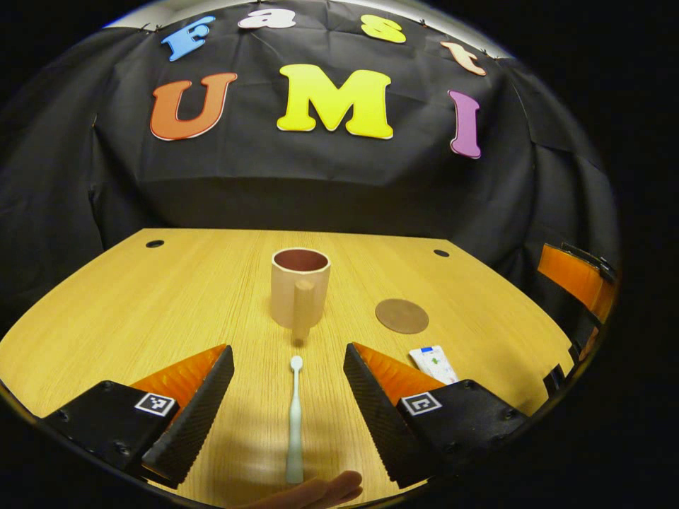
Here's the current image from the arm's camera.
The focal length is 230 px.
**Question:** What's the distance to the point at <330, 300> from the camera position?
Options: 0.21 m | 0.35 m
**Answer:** 0.35 m

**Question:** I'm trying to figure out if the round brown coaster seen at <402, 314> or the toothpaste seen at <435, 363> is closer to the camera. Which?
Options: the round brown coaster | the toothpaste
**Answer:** the toothpaste

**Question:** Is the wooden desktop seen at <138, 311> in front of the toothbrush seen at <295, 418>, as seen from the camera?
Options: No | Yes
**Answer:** No

